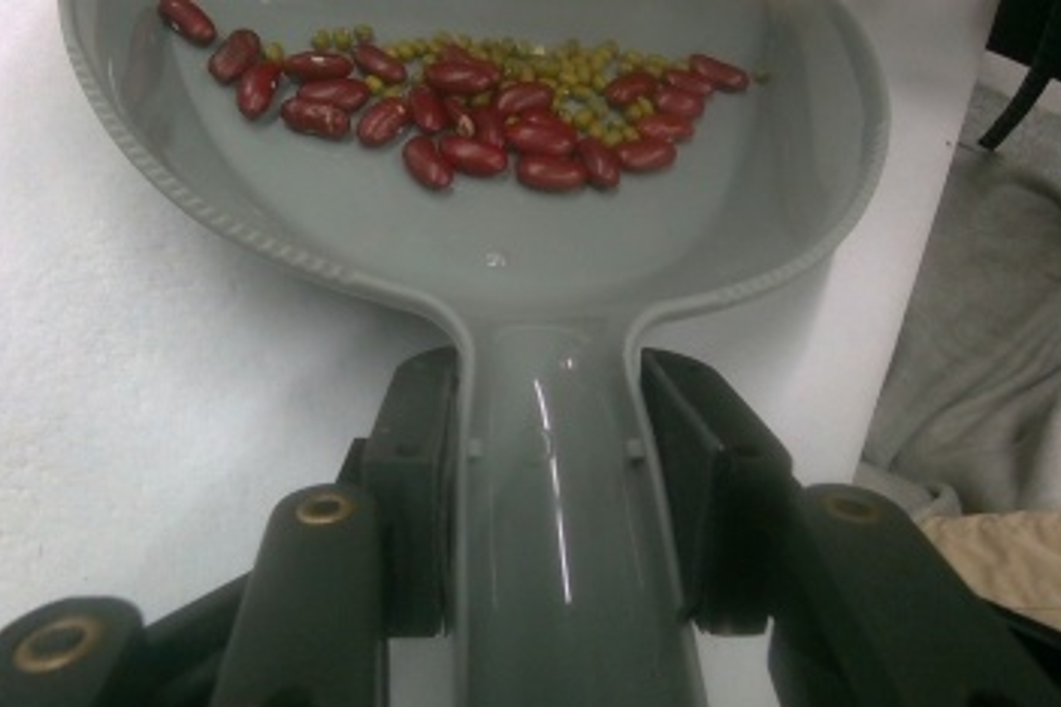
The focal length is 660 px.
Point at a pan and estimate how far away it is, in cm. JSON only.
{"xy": [542, 273], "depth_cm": 13.5}
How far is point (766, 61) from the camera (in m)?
0.179
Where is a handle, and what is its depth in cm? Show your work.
Position in the image: (569, 623)
Edges: (457, 525), (666, 525)
Size in pixels = 666 - 457 = 209 px
True size ≈ 2.5 cm
Depth = focal length · true size / size in pixels = 660 · 2.5 / 209 = 7.9 cm
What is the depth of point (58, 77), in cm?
15.1
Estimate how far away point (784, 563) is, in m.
0.068
